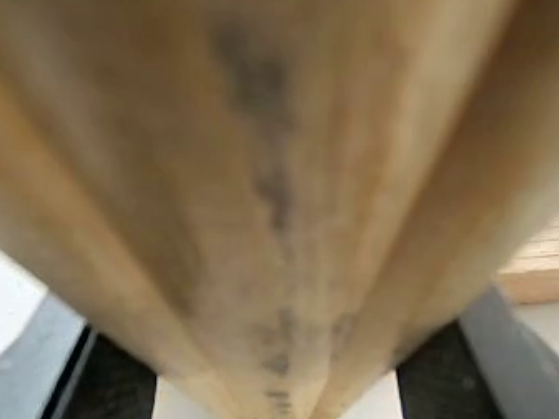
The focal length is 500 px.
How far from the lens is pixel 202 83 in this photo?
0.042 metres

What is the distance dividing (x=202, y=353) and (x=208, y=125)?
1.47 inches

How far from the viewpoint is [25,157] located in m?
0.046

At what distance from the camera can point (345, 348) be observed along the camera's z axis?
0.224 ft

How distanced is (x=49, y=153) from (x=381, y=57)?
3.1 cm

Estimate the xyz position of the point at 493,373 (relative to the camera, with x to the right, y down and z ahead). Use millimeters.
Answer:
(26, 20, 60)

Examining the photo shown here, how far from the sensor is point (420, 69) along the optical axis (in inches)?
1.60

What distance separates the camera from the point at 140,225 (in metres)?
0.054

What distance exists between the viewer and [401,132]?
0.045 metres

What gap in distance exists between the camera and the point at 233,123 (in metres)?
0.044

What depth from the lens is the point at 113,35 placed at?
39 millimetres

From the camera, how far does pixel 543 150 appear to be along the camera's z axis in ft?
0.149

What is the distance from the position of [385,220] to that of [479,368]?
0.077ft

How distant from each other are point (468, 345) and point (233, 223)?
0.110 ft

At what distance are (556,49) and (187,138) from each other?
0.031 m

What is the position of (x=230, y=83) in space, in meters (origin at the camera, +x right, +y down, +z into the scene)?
(-0.004, -0.010, 0.042)

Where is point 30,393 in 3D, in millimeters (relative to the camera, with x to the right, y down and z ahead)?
(-29, 22, 60)
